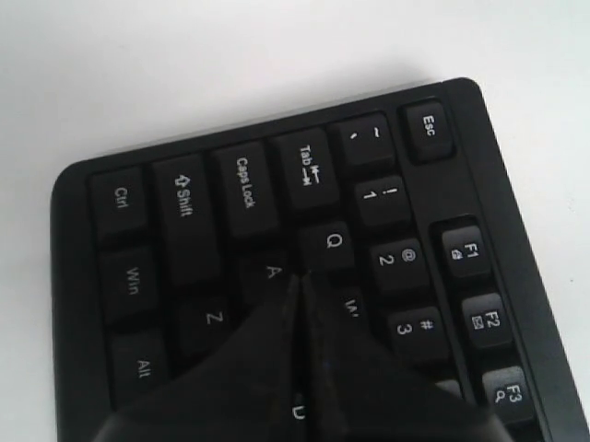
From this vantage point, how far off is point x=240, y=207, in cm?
13.5 centimeters

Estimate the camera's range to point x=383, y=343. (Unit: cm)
12.6 centimeters

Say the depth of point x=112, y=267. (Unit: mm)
134 millimeters

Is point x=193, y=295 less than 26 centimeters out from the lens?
Yes

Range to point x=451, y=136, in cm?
13.7 centimeters

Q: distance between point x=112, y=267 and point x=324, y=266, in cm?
6.2 centimeters

